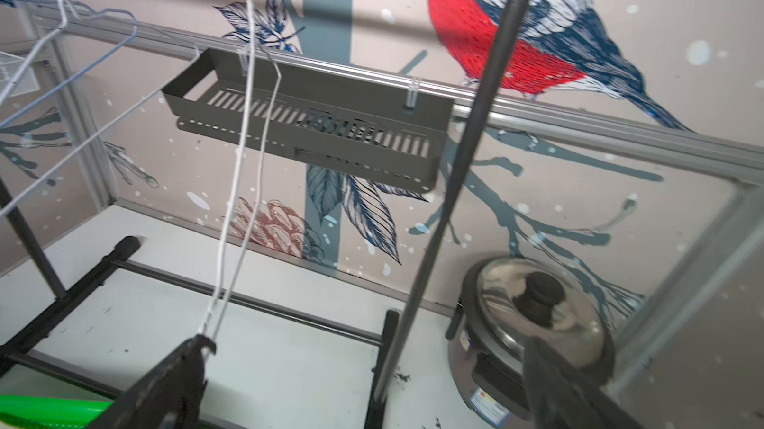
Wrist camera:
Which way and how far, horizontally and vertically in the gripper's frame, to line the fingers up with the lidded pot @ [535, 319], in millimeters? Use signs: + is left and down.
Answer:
-233, 276
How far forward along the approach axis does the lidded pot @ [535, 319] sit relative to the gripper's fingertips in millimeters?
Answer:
245
